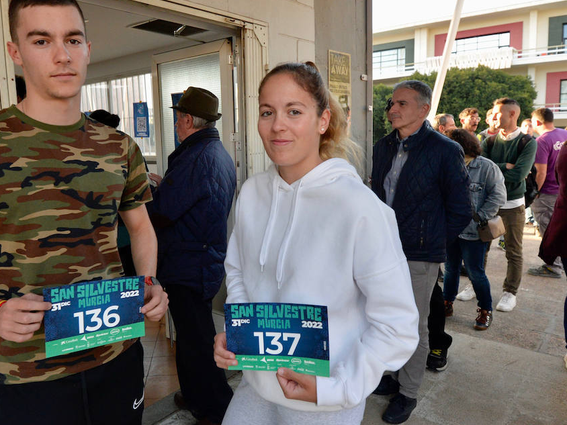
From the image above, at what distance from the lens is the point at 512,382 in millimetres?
3216

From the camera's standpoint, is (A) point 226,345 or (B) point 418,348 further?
(B) point 418,348

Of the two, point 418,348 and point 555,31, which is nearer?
point 418,348

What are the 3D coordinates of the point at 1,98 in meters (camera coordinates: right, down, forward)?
(-1.09, -0.44, 1.65)

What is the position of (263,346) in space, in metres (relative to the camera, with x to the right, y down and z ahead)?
(-0.05, 0.34, 1.15)

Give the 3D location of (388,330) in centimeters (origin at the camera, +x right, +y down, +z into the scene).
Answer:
(27, 31, 122)

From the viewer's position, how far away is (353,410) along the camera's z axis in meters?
1.31

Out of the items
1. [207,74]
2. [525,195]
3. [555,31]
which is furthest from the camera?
[555,31]

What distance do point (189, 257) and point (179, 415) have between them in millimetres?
1031

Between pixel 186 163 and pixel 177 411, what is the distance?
5.08 feet

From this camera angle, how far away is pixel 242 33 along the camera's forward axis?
2837mm

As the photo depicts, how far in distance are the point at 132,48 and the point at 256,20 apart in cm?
287

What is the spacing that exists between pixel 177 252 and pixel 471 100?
59.4 feet

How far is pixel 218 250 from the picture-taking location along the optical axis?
8.36 feet

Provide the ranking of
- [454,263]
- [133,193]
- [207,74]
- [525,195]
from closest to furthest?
[133,193] → [207,74] → [454,263] → [525,195]

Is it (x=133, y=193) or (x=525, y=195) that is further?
(x=525, y=195)

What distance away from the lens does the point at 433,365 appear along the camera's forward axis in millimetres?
3351

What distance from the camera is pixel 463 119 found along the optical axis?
5042mm

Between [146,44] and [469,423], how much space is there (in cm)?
463

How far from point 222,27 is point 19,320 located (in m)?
2.27

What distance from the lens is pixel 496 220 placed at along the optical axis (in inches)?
156

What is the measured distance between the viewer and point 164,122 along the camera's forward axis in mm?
4303

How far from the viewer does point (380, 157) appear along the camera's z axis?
2.99 meters
